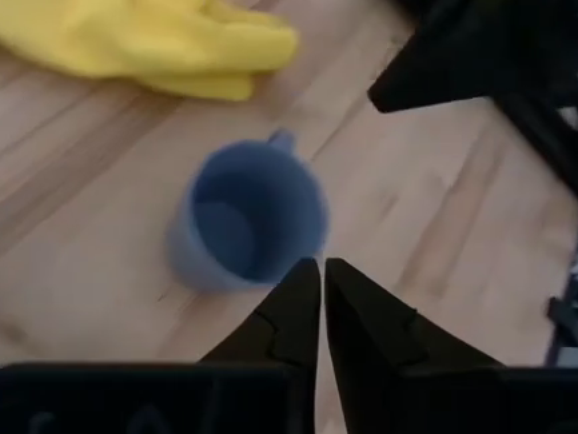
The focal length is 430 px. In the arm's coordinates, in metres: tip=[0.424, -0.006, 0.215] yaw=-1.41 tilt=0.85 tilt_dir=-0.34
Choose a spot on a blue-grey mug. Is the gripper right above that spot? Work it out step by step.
Blue-grey mug: at (248, 225)
Spot straight below the gripper: (144, 342)
Offset right in the picture ~ 0.068 m
Offset up in the picture ~ 0.090 m
Picture right, in the arm's axes = (cos(yaw), sin(yaw)) = (cos(-1.41), sin(-1.41)) = (0.160, -0.987)
Picture up, in the arm's axes = (-sin(yaw), cos(yaw)) = (0.987, 0.160)
Move = offset right * picture right + offset up * picture up = 0.068 * (0.160, -0.987) + 0.090 * (0.987, 0.160) = (0.100, -0.053) m
Goal = tip + move = (0.424, -0.006) + (0.100, -0.053) = (0.524, -0.059) m
Length of the move = sqrt(0.100**2 + (-0.053)**2) = 0.113 m
Lined up (within 0.02 m)? 0.113 >= 0.02, so no
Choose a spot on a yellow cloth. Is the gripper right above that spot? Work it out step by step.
Yellow cloth: at (130, 20)
Spot straight below the gripper: (144, 342)
Offset right in the picture ~ -0.045 m
Offset up in the picture ~ 0.211 m
Picture right, in the arm's axes = (cos(yaw), sin(yaw)) = (cos(-1.41), sin(-1.41)) = (0.160, -0.987)
Picture up, in the arm's axes = (-sin(yaw), cos(yaw)) = (0.987, 0.160)
Move = offset right * picture right + offset up * picture up = -0.045 * (0.160, -0.987) + 0.211 * (0.987, 0.160) = (0.201, 0.078) m
Goal = tip + move = (0.424, -0.006) + (0.201, 0.078) = (0.625, 0.072) m
Length of the move = sqrt(0.201**2 + 0.078**2) = 0.216 m
Lined up (within 0.02 m)? 0.216 >= 0.02, so no
